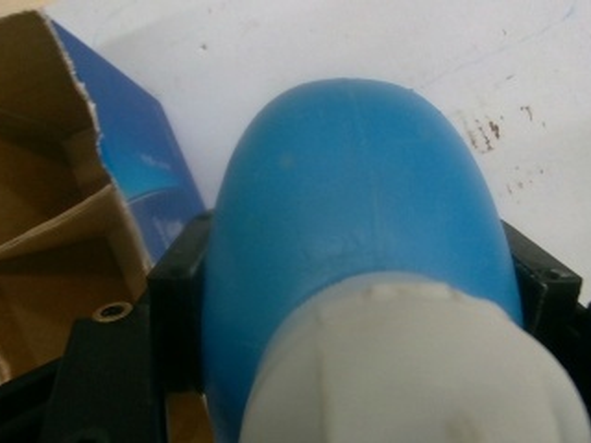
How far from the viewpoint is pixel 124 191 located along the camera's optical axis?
0.676ft

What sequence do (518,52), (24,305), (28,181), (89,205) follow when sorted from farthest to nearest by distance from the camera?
(518,52) > (28,181) > (24,305) > (89,205)

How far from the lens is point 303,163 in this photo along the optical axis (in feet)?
0.261

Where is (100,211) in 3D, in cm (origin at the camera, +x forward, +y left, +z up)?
(22.0, 10.6, 0.5)

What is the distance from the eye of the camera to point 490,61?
13.66 inches

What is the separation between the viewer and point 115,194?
0.655 ft

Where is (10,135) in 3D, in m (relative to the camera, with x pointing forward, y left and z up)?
(0.292, 0.206, 0.062)

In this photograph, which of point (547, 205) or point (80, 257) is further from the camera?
point (547, 205)

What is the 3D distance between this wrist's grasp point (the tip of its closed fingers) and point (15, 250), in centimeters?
19.6

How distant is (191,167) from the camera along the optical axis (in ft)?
1.182

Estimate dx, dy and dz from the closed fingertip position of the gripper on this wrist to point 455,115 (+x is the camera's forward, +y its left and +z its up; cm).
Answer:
(23.7, -12.9, 10.1)

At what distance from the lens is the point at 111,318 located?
0.074 meters

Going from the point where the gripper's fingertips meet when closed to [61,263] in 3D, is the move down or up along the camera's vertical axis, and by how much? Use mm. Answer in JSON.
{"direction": "down", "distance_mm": 22}

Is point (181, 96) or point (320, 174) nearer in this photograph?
point (320, 174)

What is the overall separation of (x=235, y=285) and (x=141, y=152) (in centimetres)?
20.6

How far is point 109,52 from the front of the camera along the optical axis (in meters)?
0.358

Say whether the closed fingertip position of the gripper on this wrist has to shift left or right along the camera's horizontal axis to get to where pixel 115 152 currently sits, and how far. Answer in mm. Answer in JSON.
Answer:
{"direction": "left", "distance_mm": 107}

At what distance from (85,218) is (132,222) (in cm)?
4.1

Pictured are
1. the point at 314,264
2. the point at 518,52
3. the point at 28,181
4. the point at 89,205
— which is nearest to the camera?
the point at 314,264

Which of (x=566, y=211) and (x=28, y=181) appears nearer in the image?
(x=28, y=181)

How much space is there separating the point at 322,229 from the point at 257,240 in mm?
13

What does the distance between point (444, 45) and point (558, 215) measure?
0.599ft

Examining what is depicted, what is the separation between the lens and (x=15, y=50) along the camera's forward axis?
8.75 inches

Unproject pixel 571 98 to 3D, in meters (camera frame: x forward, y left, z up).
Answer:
(0.346, -0.244, 0.109)

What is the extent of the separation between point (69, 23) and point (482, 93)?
37.2cm

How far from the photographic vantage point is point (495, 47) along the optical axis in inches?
13.62

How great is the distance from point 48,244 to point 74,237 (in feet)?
0.065
